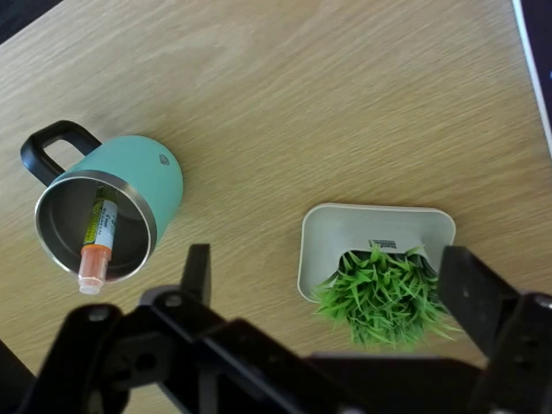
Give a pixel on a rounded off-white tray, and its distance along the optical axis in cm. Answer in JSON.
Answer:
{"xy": [321, 221], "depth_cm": 41.9}

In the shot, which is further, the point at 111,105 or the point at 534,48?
the point at 111,105

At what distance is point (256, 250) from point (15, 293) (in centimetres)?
29.0

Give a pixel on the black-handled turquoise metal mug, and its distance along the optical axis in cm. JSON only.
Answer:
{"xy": [151, 172], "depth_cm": 32.7}

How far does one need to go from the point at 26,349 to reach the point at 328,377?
1.852 feet

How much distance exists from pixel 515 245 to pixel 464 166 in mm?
103

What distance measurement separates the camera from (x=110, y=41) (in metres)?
0.347

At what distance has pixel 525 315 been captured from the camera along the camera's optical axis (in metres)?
0.110

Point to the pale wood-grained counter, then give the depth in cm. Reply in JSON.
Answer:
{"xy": [255, 115], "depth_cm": 37.2}

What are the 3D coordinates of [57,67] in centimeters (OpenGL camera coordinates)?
(-19.0, 12.2, -35.7)

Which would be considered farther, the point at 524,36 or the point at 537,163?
the point at 537,163

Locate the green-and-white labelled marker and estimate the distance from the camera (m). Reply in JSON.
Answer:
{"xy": [100, 227], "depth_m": 0.310}

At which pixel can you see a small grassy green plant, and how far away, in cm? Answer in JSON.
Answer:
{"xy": [386, 305], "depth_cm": 37.6}

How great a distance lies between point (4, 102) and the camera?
372 millimetres

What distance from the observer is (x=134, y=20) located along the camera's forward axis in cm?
34.0

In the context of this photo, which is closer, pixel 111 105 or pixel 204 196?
pixel 111 105

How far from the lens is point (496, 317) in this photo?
12.9cm

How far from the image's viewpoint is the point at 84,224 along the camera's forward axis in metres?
0.322

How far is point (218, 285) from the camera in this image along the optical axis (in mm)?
463

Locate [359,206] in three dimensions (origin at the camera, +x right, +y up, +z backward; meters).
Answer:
(0.079, 0.000, -0.409)

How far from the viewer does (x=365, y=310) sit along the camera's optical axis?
0.380 meters
